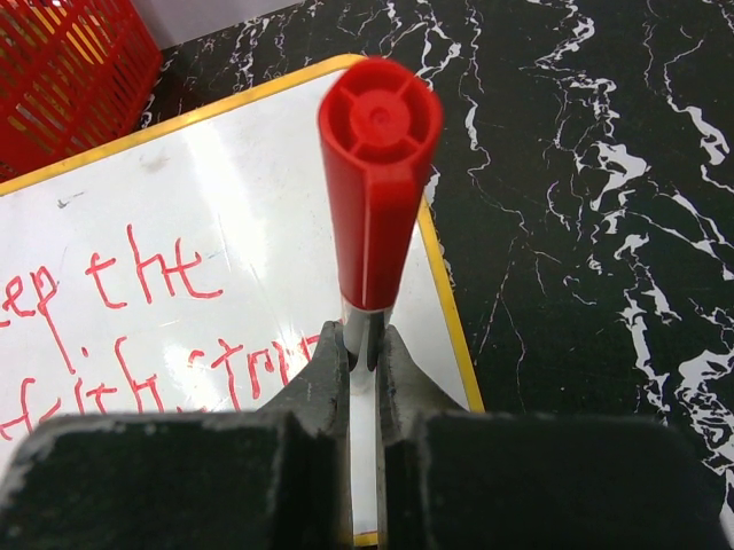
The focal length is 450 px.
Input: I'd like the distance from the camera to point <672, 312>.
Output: 234 mm
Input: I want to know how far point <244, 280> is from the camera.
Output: 198 mm
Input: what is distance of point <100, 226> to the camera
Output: 212 mm
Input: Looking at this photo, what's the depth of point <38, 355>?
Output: 226 mm
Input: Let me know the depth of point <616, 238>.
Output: 264 mm
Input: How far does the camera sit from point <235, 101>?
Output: 195 mm
